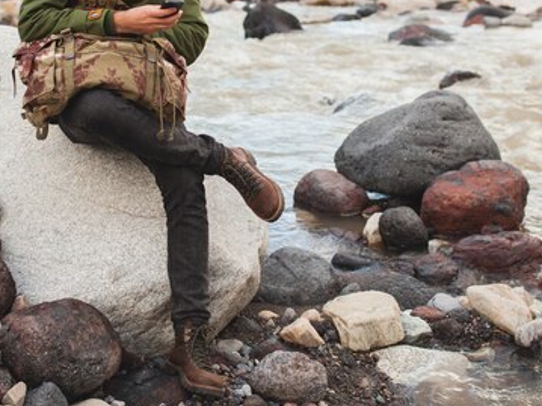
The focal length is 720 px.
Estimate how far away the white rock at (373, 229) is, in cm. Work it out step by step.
Opposite edges: (373, 212), (374, 246)
Real size ≈ 23.4 cm
Apparent size = √((374 − 373)² + (246 − 212)²) = 34 px
Depth = focal length × real size ÷ apparent size = 720 × 23.4 ÷ 34 = 495.5 cm
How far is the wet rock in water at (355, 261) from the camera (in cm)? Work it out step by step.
Opposite edges: (330, 261), (374, 261)
Real size ≈ 27.9 cm
Apparent size = 374 − 330 = 44 px
Depth = focal length × real size ÷ apparent size = 720 × 27.9 ÷ 44 = 456.5 cm
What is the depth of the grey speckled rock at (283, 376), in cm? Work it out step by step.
Opposite edges: (249, 375), (328, 380)
Real size ≈ 32.6 cm
Apparent size = √((328 − 249)² + (380 − 375)²) = 79 px
Depth = focal length × real size ÷ apparent size = 720 × 32.6 ÷ 79 = 297.1 cm
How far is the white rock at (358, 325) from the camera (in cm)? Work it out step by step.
Opposite edges: (322, 311), (401, 311)
Real size ≈ 38.0 cm
Apparent size = 401 − 322 = 79 px
Depth = focal length × real size ÷ apparent size = 720 × 38.0 ÷ 79 = 346.3 cm
